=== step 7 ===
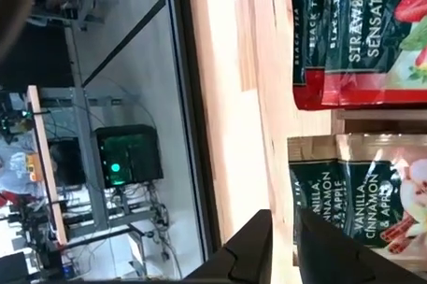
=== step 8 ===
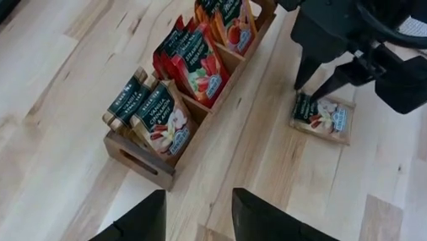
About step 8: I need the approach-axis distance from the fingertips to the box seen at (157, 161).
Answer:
about 12.4 centimetres
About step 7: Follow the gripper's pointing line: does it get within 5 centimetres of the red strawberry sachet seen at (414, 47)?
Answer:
nope
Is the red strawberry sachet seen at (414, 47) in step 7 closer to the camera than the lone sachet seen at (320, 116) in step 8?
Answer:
yep
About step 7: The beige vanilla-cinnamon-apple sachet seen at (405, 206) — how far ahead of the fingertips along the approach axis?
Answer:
about 1.7 centimetres
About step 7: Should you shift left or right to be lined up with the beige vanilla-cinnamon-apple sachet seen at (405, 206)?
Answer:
right
